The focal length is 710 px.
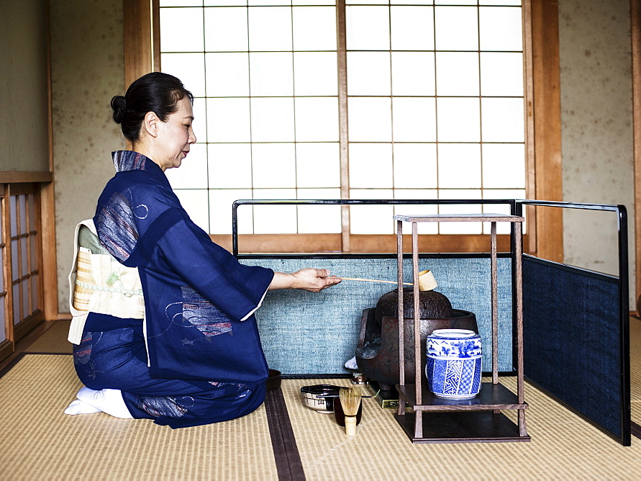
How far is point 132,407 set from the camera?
2616mm

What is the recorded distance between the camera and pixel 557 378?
9.31 ft

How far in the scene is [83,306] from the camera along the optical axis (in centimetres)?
263

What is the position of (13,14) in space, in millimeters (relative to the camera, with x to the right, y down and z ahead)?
(-1742, -1279, 4047)

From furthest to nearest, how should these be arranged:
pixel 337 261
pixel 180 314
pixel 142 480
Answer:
pixel 337 261 > pixel 180 314 > pixel 142 480

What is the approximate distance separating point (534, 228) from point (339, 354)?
236cm

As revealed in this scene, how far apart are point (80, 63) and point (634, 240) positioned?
4083mm

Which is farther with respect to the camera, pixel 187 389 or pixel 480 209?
pixel 480 209

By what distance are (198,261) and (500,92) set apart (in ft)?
10.9

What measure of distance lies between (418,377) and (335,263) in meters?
0.97

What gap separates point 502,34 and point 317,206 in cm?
181

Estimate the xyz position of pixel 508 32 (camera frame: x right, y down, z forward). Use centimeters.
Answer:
(135, -149, 507)

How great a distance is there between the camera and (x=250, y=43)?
4982 mm

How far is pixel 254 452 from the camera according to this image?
228cm

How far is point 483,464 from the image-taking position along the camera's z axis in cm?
214

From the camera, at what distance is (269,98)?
500 centimetres

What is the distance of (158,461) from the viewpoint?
7.21 feet

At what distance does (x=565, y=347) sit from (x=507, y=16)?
10.1 feet

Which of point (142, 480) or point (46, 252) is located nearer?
point (142, 480)

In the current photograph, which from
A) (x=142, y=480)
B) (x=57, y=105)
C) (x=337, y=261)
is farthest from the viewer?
(x=57, y=105)

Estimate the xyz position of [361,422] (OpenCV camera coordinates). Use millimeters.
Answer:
(150, 663, 2582)

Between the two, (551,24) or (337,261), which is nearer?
(337,261)

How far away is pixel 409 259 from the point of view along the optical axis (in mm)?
3331
